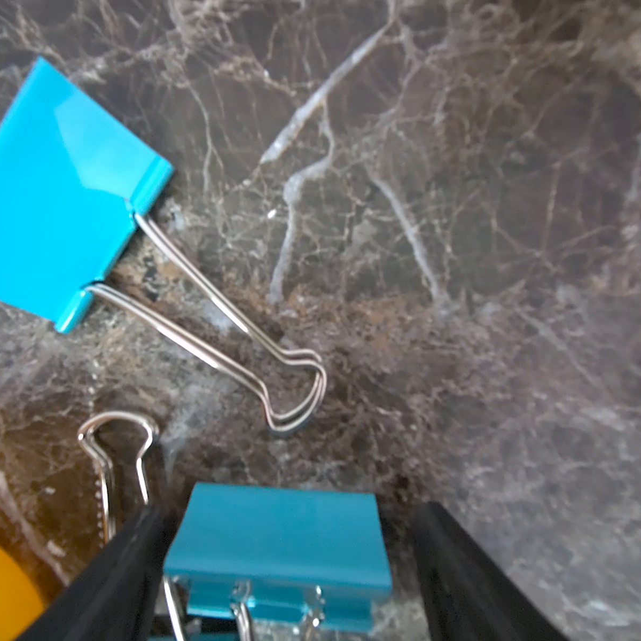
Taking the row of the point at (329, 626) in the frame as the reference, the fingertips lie above it.
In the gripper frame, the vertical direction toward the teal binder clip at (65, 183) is up.
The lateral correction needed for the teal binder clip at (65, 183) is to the left.
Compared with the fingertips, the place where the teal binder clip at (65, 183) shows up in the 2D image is higher.
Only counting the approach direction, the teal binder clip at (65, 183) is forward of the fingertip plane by 2.5 cm.
